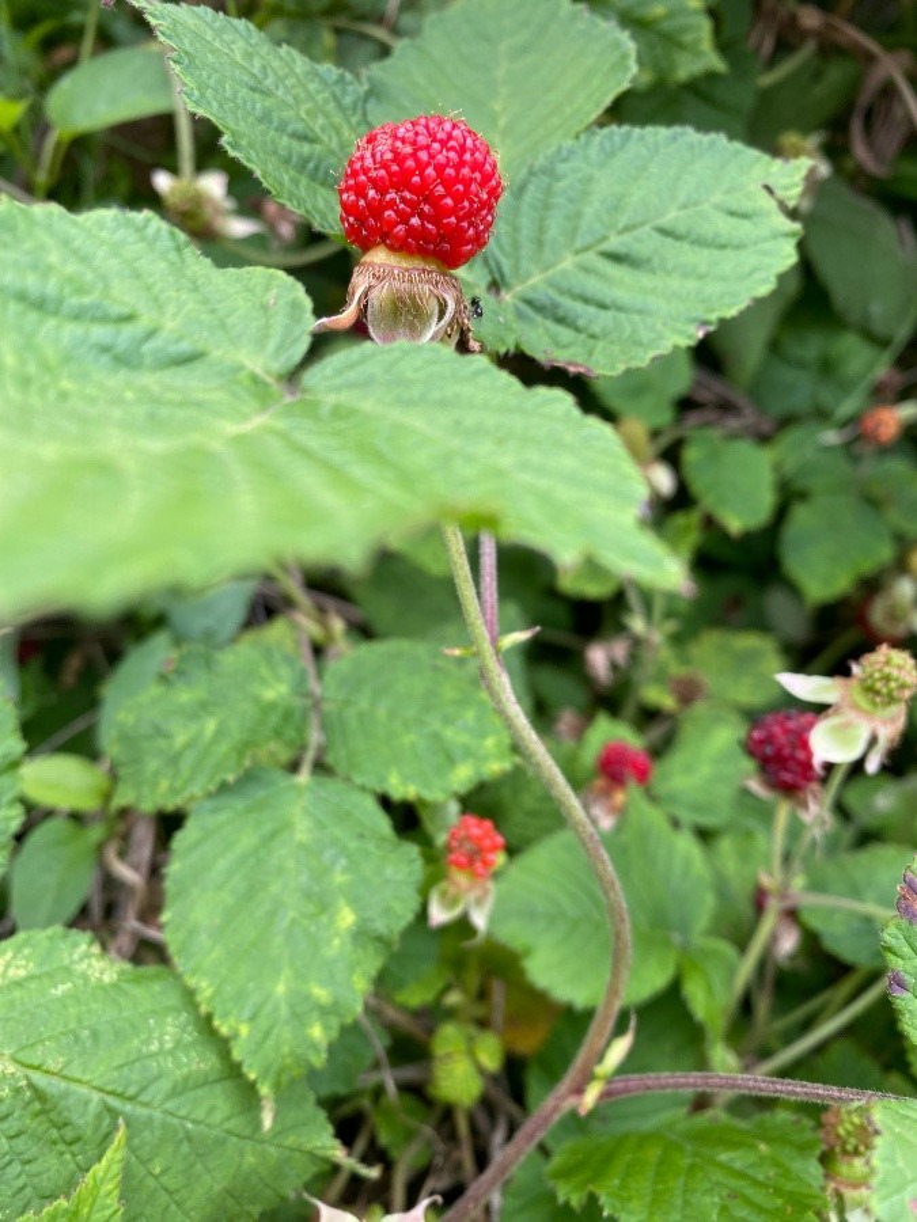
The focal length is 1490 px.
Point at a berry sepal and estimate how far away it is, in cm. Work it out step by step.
Location: (405, 302)
Endpoints: (348, 291), (470, 315)
Size in pixels = √((470 - 348)² + (315 - 291)²) = 124 px
Actual size ≈ 1.2 cm
Depth = focal length × actual size / size in pixels = 1490 × 1.2 / 124 = 14.4 cm
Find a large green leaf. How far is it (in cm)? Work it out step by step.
Location: (635, 245)
Endpoints: (488, 302), (800, 182)
Size in pixels = √((800 - 488)² + (302 - 182)²) = 334 px
Actual size ≈ 3.7 cm
Depth = focal length × actual size / size in pixels = 1490 × 3.7 / 334 = 16.5 cm
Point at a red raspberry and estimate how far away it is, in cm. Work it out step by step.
Location: (421, 190)
Endpoints: (337, 189), (501, 189)
Size in pixels = 501 - 337 = 164 px
Actual size ≈ 1.6 cm
Depth = focal length × actual size / size in pixels = 1490 × 1.6 / 164 = 14.5 cm
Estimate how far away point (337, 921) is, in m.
0.17
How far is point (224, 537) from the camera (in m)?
0.10
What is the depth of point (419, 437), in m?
0.12
